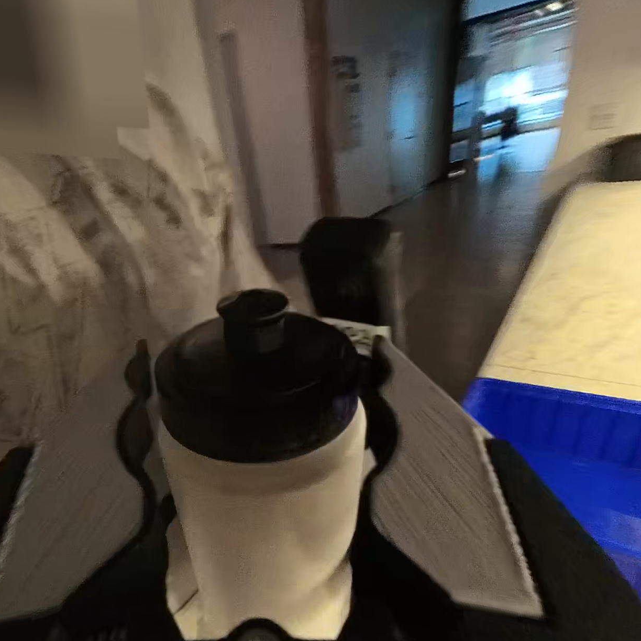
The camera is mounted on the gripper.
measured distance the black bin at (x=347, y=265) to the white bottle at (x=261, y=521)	4.6 inches
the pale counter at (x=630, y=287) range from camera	48.6 inches
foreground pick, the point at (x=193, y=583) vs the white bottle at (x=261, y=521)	the white bottle at (x=261, y=521)
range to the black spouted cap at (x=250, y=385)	4.5 inches
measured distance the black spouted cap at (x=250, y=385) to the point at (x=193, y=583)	12.7 inches
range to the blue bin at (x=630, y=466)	24.8 inches
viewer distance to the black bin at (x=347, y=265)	7.7 inches
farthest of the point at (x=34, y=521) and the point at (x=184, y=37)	the point at (x=184, y=37)
